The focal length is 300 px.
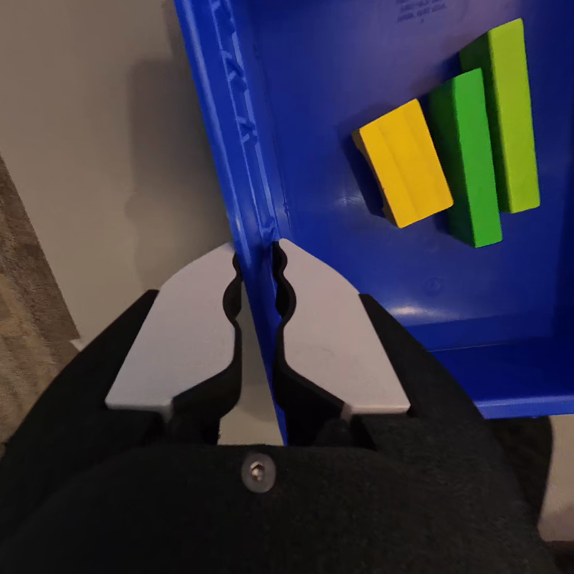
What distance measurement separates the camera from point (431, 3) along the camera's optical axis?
15.6 centimetres

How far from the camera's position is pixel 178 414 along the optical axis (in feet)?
0.209

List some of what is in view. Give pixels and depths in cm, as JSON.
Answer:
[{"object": "pale cream tabletop", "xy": [90, 67], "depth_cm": 16.9}]

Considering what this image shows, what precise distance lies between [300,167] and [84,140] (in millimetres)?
150

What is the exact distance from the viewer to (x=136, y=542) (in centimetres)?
4.3

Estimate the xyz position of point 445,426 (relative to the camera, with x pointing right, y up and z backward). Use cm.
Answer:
(3.1, -2.7, -6.6)

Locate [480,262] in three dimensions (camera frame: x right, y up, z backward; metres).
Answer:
(0.130, 0.019, -0.217)

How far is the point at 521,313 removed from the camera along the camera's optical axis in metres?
0.230

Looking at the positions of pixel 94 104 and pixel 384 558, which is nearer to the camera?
pixel 384 558

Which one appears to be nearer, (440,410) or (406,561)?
(406,561)

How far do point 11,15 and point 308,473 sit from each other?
28.4cm

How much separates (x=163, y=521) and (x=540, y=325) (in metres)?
0.270

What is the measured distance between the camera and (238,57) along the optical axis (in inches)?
4.99

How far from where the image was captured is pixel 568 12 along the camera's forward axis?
157 millimetres

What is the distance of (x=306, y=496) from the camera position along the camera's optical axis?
5.0 cm

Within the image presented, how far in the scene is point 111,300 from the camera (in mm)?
238

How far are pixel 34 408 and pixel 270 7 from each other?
0.685ft

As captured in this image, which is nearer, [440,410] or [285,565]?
[285,565]
